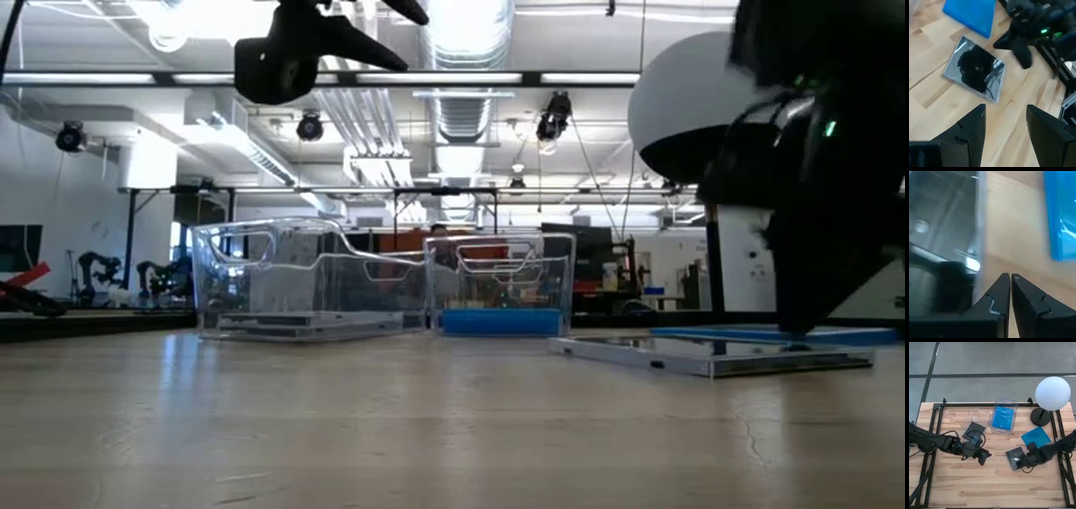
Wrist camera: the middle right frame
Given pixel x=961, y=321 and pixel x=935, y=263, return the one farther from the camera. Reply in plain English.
That would be pixel x=935, y=263.

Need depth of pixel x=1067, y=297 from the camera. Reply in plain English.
123 millimeters.

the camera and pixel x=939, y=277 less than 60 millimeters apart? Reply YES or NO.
NO

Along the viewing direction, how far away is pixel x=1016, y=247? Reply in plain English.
I'd estimate 126 millimeters.

